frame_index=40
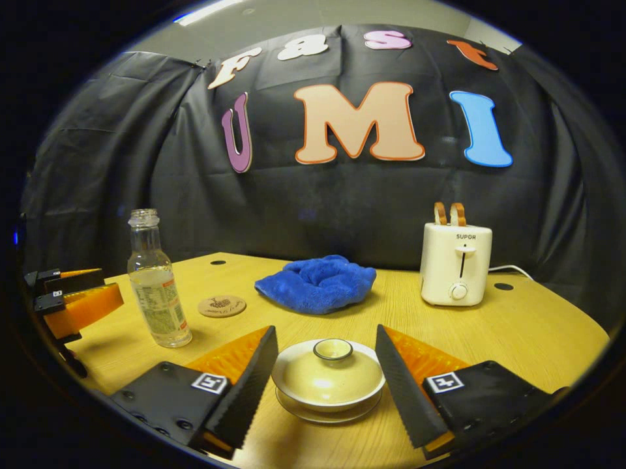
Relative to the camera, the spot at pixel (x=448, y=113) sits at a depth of 44.6 centimetres.
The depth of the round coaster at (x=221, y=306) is 34.8 centimetres.
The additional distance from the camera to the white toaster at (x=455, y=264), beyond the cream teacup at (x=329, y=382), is 21.5 centimetres.
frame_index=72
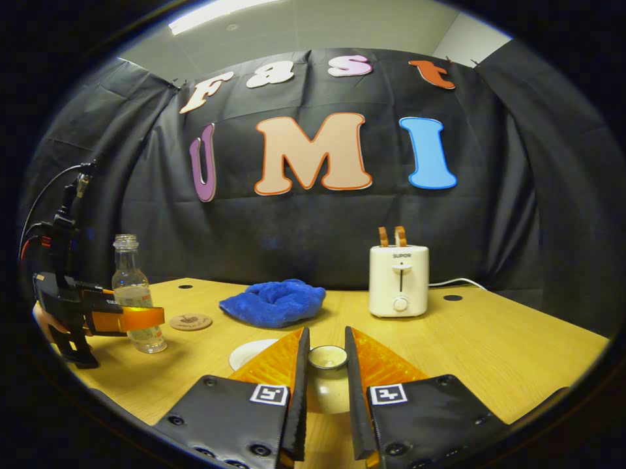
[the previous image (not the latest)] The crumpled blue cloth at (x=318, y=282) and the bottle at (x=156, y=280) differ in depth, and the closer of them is the bottle.
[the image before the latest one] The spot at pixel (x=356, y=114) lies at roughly 54.1 centimetres from the camera.
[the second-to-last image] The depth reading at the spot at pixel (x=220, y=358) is 8.9 centimetres.
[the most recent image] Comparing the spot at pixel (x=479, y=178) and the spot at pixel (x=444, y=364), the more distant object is the spot at pixel (x=479, y=178).
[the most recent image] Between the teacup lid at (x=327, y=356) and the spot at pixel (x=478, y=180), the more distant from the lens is the spot at pixel (x=478, y=180).
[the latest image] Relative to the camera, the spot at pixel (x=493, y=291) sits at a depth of 51.5 centimetres.
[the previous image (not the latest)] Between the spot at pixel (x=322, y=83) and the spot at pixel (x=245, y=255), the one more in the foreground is the spot at pixel (x=322, y=83).
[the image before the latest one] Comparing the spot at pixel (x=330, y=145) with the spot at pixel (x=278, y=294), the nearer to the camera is the spot at pixel (x=278, y=294).
